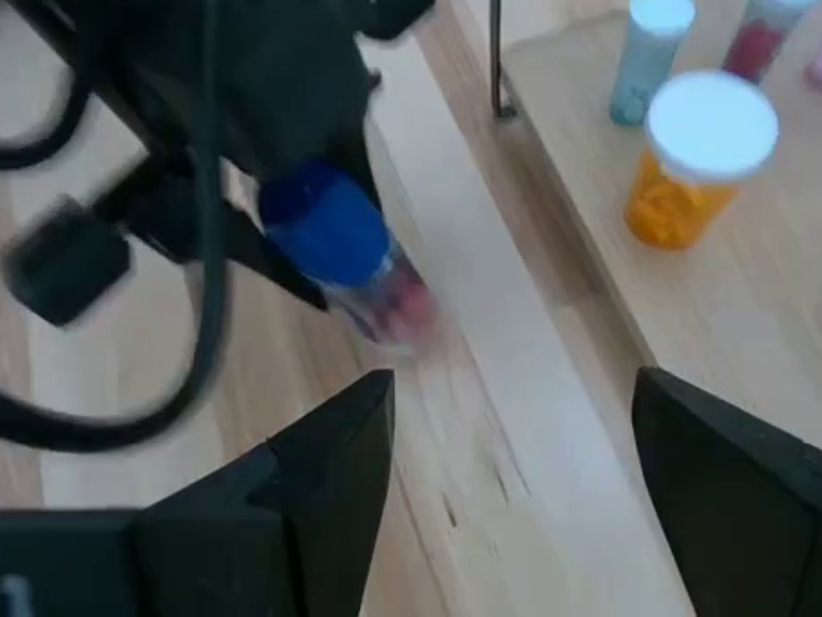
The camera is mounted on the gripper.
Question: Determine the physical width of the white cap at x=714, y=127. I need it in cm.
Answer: roughly 4.6 cm

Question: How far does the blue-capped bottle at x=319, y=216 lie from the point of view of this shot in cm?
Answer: roughly 22.0 cm

